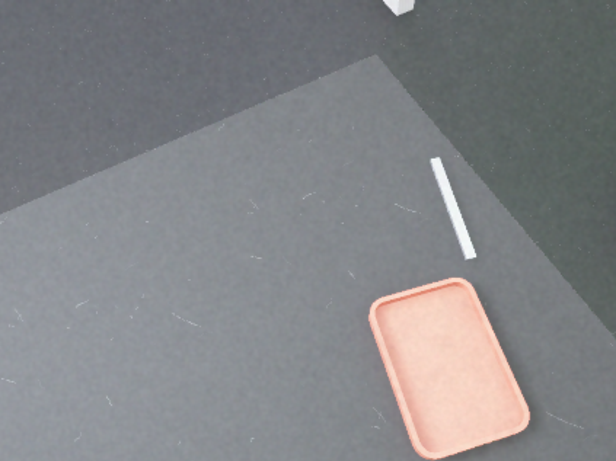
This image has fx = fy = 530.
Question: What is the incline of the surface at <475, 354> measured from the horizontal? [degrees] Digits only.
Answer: 0

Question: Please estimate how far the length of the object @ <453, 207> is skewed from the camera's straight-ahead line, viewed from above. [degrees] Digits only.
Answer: 6

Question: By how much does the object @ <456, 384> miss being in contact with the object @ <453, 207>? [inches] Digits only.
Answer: 1.0

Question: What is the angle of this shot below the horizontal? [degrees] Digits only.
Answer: 61

